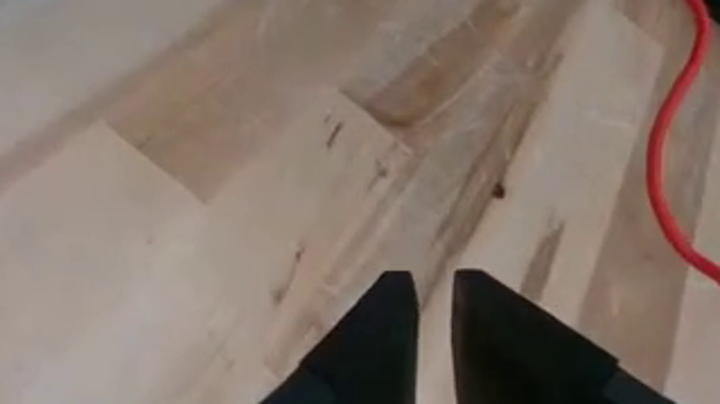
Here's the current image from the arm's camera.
Prompt: depth of the spot at pixel <533, 172>
I need it in metres. Return JSON.
Response: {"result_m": 0.318}

Prompt: Distance of the spot at pixel <348, 59> from the lens? I need it in metres. Return JSON.
Response: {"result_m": 0.302}

Prompt: Work out how far the spot at pixel <362, 100> is from the camera's viewpoint. I need it in metres. Return JSON.
Response: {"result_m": 0.292}

Prompt: Need depth of the spot at pixel <362, 235> from the camera. I need it in metres. Return JSON.
Response: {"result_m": 0.255}

Prompt: What's the distance to the spot at pixel <420, 242> from the camera position? I need it in metres. Return JSON.
Response: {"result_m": 0.265}

Prompt: What distance separates the spot at pixel <206, 170> from the camera? I need it in metres. Return JSON.
Response: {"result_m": 0.239}

